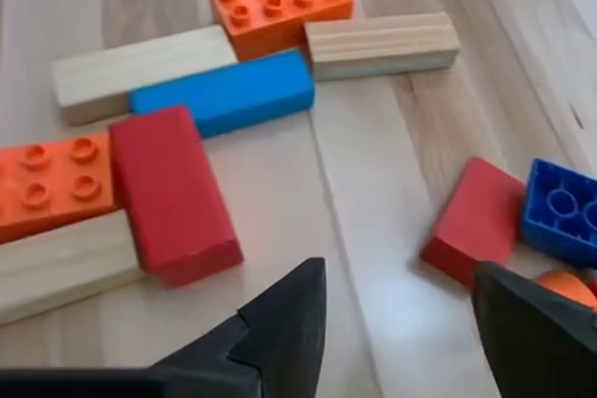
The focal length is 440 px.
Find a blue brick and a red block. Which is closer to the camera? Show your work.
Blue brick: at (256, 91), depth ≈ 19.2 cm
Red block: at (185, 239), depth ≈ 14.8 cm
Compare the depths: 14.8 < 19.2
Answer: red block
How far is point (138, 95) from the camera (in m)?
0.184
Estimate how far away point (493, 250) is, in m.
0.169
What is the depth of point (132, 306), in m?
0.163
